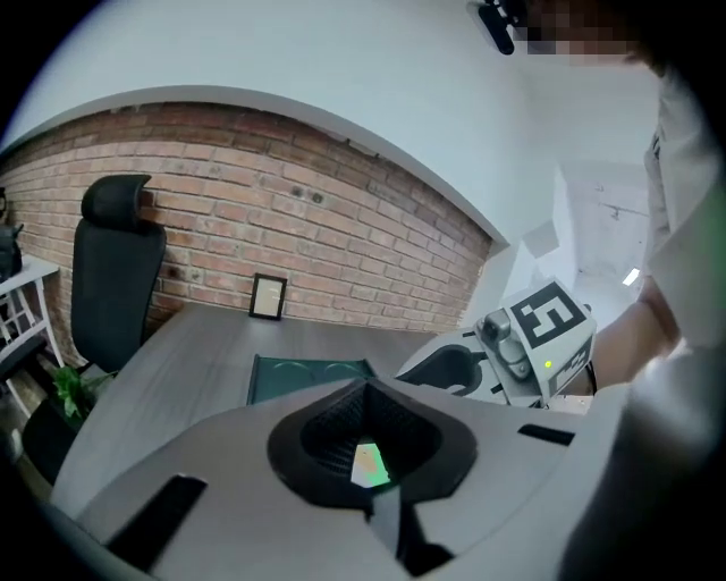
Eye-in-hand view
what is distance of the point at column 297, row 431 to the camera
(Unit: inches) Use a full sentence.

From the viewpoint of this photo, the point at column 297, row 431 is 2.0 in away.

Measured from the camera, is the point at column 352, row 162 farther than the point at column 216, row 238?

yes

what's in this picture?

it's a fisheye view over a grey table with a picture frame, a dark green tray-like item and gripper parts, in a room with a brick wall.

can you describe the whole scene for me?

a wide fisheye camera looks across a grey table in a room with exposed brick and white walls. a small dark frame and a dark green item sit on the table, with a black high-backed chair and a green plant off to the left. on the right, someone's arm is next to a white device with a black and white square marker on it.

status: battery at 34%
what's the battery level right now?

it's at 34%.

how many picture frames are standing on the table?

there's just one.

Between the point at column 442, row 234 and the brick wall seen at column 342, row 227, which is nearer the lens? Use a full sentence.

The brick wall seen at column 342, row 227 and the point at column 442, row 234 differ in depth, and the closer of them is the brick wall seen at column 342, row 227.

